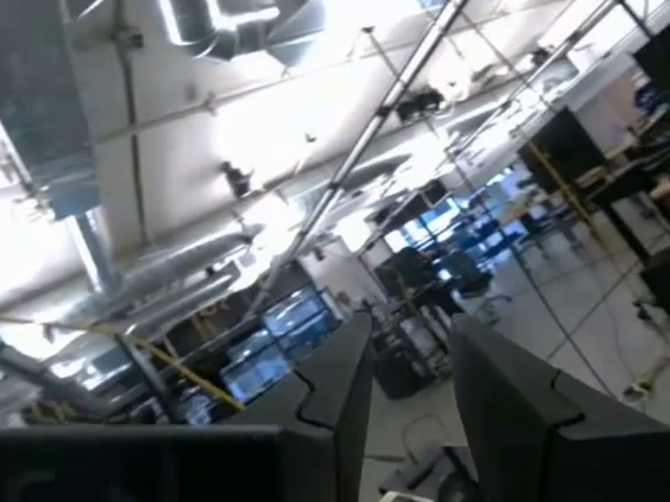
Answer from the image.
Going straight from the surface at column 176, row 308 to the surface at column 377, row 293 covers 2.42 m.
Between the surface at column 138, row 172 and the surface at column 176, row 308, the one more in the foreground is the surface at column 138, row 172.
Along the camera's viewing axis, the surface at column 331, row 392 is 0.07 m out.
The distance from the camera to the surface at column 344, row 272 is 5.64 m.
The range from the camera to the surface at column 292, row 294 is 5.72 m.
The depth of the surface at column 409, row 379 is 5.04 m.
